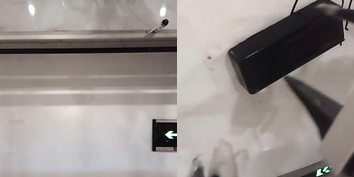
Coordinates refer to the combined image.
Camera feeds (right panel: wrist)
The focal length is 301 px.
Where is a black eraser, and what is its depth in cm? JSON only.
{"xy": [288, 45], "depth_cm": 30.9}
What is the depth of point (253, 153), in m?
0.406
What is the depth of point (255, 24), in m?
0.315
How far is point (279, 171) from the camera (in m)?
0.451
